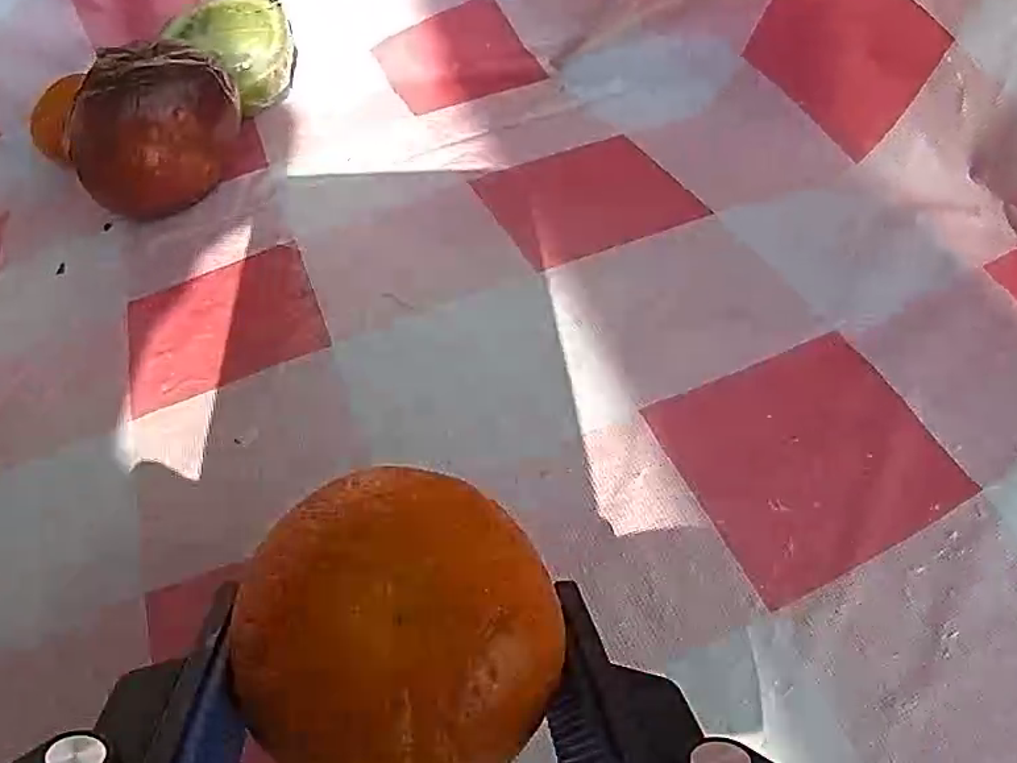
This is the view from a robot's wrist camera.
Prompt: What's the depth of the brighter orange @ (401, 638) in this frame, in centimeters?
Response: 8.8cm.

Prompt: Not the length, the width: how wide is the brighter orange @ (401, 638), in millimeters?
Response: 42mm.

